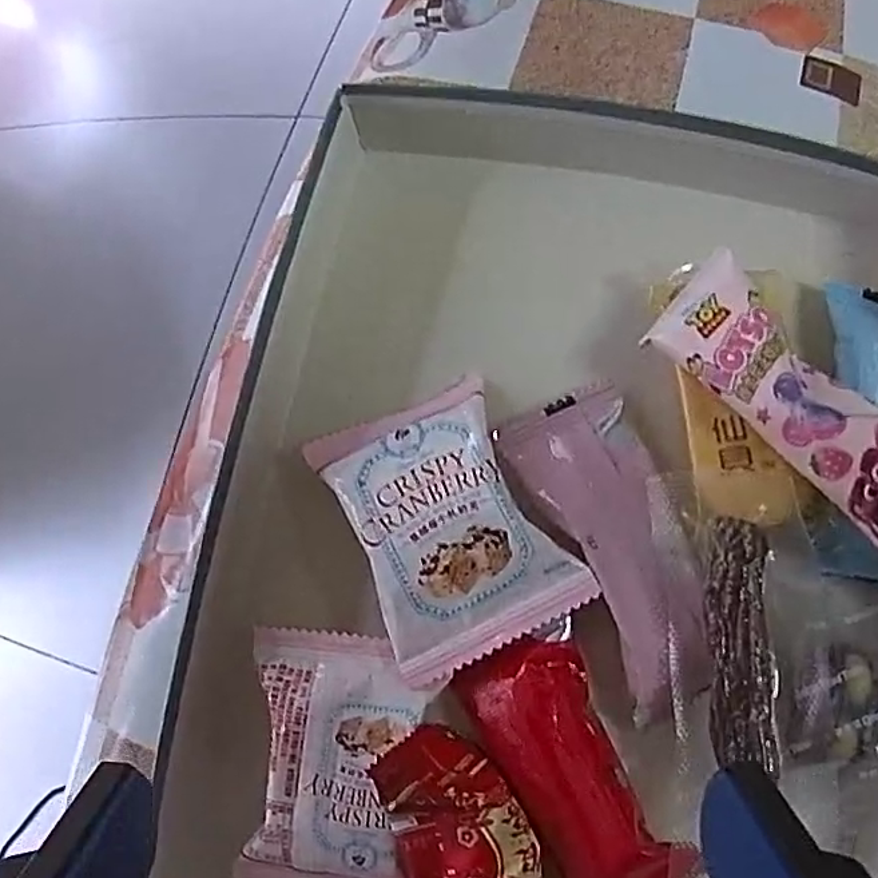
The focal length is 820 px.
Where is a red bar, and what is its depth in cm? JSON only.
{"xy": [561, 783], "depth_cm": 21.3}
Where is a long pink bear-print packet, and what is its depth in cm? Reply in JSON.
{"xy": [835, 436], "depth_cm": 19.4}
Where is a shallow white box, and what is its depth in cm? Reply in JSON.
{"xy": [555, 235], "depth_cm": 25.9}
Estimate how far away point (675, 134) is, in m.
0.232
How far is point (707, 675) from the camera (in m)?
0.213
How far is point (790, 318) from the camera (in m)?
0.242
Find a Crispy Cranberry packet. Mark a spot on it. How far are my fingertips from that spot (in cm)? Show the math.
Where the fingertips would meet: at (426, 770), depth ≈ 13.1 cm
Crispy Cranberry packet: at (441, 529), depth ≈ 22.4 cm
Ahead = object depth - fingertip depth = 22.4 - 13.1 = 9.3 cm
Right of the fingertips ≈ 0.4 cm
Down from the fingertips ≈ -4.2 cm
Straight-line distance = √(ahead² + right² + down²) = √(9.3² + 0.4² + (-4.2)²) = 10.2 cm
